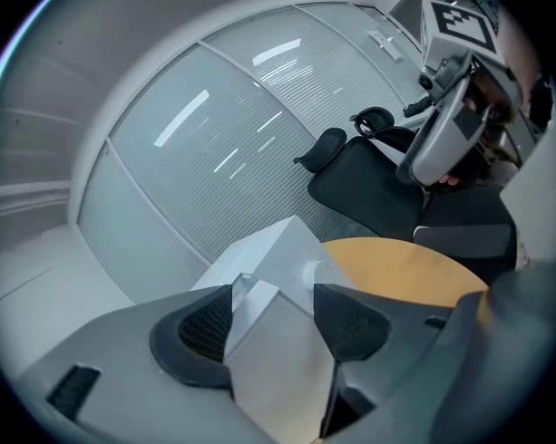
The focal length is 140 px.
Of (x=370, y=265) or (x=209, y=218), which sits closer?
(x=370, y=265)

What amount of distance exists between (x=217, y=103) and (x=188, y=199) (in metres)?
0.635

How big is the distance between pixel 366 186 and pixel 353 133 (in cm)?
48.3

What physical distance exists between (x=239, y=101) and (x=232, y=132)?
0.221 metres

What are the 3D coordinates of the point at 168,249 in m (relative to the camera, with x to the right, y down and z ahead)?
(-0.759, 0.199, 0.793)

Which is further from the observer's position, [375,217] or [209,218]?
[209,218]

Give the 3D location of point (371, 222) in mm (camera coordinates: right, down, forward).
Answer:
(381, 4, 500)

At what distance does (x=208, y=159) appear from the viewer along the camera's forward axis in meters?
0.718

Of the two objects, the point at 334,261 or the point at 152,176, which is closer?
the point at 334,261

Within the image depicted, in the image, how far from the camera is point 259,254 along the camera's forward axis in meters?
0.149

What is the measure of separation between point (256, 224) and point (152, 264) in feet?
2.852

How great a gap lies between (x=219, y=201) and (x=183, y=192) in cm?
24.2

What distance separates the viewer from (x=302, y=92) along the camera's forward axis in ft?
2.182

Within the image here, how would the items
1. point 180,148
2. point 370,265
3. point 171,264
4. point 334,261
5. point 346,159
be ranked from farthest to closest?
point 171,264, point 180,148, point 346,159, point 370,265, point 334,261

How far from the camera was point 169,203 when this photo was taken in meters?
0.741

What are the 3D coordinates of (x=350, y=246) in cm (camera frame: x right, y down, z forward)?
(22.7, 7.6, 40.1)

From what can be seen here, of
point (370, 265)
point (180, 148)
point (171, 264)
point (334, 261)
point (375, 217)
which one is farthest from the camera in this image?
point (171, 264)

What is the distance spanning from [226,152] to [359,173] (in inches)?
28.64

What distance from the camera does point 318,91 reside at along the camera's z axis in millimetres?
670

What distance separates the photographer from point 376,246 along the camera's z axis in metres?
0.322

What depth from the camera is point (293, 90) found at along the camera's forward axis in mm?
656

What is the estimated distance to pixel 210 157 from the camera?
0.718 meters

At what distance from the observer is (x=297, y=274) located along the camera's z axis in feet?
0.486
